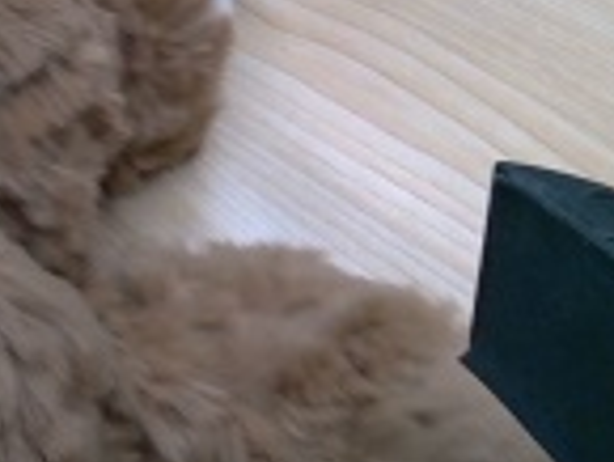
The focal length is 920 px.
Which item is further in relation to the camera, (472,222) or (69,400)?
(472,222)

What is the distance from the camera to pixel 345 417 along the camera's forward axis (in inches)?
5.91

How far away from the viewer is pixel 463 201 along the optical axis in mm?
258

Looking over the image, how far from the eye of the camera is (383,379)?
152 millimetres

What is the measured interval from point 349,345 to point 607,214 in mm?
70

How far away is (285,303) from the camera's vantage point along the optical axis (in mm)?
162

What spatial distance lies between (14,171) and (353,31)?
0.538ft

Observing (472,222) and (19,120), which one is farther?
(472,222)

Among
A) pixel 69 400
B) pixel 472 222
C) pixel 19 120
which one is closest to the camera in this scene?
pixel 69 400

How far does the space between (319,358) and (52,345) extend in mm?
47

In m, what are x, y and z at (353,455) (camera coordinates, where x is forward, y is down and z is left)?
(0.148, 0.034, -0.006)

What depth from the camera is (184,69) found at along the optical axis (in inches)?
8.25

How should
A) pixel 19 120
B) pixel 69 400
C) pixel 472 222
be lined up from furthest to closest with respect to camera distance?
pixel 472 222
pixel 19 120
pixel 69 400

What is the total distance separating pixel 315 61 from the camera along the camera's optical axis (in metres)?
0.281

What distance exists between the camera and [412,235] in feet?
0.812

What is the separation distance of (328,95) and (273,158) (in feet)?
0.101

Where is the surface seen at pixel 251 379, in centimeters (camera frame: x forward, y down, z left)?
(15.2, 2.4, 0.9)

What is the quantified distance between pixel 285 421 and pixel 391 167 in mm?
123

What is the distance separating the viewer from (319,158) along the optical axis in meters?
0.257

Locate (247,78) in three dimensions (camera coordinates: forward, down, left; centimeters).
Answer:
(27.1, -4.5, 1.8)

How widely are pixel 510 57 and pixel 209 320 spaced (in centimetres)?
17.2

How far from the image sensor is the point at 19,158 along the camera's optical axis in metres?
0.150
